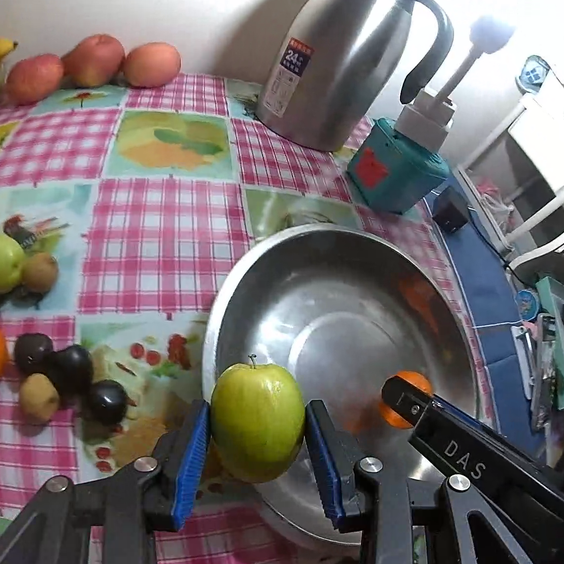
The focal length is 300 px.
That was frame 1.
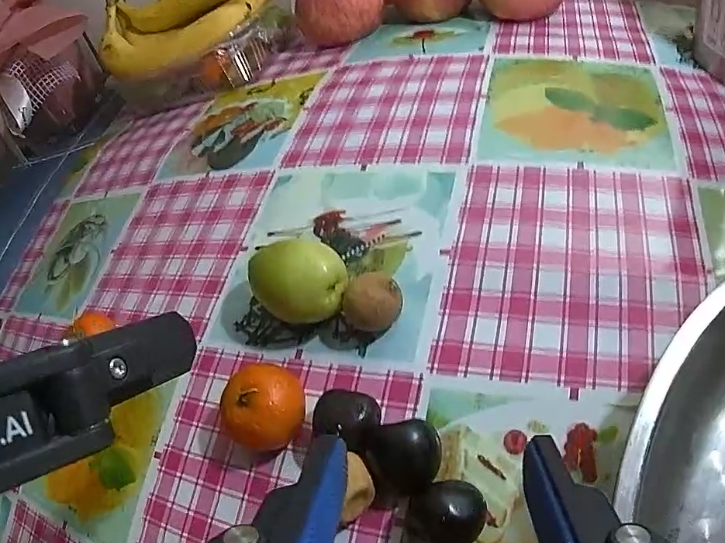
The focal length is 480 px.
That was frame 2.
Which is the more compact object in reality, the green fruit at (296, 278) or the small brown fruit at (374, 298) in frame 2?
the small brown fruit
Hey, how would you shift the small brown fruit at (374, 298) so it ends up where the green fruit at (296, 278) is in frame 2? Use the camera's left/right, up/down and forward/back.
0.034 meters to the left; 0.009 meters up; 0.000 meters back
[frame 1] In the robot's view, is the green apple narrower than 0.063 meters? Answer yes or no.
yes
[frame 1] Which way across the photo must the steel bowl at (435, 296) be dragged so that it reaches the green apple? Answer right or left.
left
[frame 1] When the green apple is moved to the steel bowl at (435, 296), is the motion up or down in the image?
up
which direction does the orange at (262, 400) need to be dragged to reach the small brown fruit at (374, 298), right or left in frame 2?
right
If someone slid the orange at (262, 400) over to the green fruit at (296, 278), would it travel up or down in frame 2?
up
